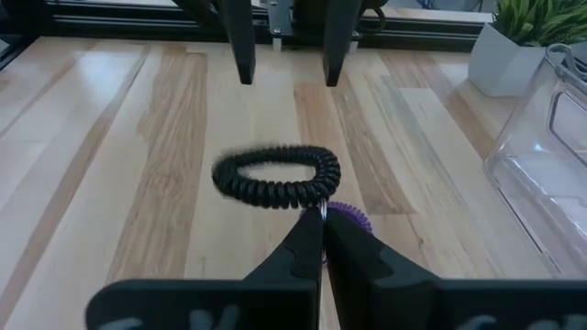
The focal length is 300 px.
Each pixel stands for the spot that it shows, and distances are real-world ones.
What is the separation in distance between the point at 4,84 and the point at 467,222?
1.495 feet

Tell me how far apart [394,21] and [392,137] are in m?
0.252

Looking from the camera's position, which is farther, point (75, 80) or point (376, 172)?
point (75, 80)

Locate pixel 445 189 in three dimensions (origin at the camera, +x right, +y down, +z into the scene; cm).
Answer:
(12.9, 1.9, 25.5)

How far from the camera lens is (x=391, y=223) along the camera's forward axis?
226 mm

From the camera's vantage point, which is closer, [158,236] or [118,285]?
[118,285]

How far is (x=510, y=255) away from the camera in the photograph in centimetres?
21.5

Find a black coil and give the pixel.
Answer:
(274,176)

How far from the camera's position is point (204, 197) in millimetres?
228

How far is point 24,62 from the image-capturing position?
0.333 metres

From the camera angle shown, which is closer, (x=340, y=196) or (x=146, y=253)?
(x=146, y=253)

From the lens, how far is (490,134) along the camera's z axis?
31.5 cm

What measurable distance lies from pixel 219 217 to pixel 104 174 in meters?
0.103

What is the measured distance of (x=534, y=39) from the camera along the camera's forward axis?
30.2 cm

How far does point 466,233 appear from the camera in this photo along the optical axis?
0.225 m

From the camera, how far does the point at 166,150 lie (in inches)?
10.16

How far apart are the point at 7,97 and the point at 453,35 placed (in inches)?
22.27

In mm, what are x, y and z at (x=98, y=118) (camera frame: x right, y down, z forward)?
(-186, -46, 280)
